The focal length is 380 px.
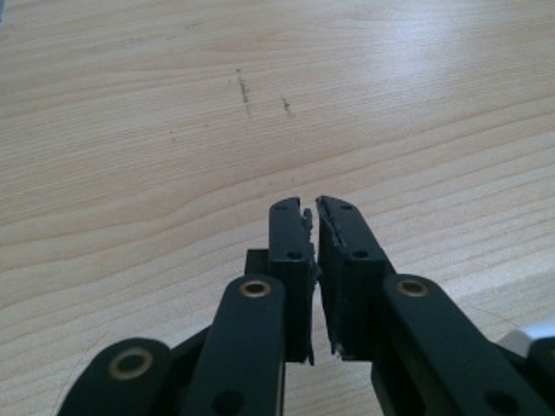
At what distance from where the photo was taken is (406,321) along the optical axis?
0.063 m

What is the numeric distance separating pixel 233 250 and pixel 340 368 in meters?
0.064

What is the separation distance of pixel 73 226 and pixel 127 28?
0.154 metres

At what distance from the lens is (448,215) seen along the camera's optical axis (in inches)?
6.62

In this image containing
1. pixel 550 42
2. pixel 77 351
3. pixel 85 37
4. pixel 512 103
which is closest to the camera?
pixel 77 351

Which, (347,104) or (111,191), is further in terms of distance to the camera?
(347,104)

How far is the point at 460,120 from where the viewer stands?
0.197 m

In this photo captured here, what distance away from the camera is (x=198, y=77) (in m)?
0.224

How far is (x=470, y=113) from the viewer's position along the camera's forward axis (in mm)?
199

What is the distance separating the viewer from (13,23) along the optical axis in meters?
0.265

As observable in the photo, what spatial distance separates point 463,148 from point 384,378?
0.149 metres

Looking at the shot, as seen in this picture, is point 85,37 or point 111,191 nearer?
point 111,191

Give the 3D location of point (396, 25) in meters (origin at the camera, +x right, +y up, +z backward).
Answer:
(0.076, 0.117, -0.240)

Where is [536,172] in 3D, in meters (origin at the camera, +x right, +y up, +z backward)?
(0.122, 0.017, -0.178)

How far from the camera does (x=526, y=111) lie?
0.647 feet

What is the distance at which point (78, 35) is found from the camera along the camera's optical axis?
25.4 centimetres

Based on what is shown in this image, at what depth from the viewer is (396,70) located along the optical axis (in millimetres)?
219

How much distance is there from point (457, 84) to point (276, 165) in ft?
0.372

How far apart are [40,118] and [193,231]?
0.124 meters

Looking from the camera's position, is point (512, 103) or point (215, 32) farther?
point (215, 32)

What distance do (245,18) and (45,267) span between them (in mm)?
195

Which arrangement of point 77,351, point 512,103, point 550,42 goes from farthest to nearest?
point 550,42
point 512,103
point 77,351

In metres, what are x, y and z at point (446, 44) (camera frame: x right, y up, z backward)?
(0.102, 0.099, -0.228)
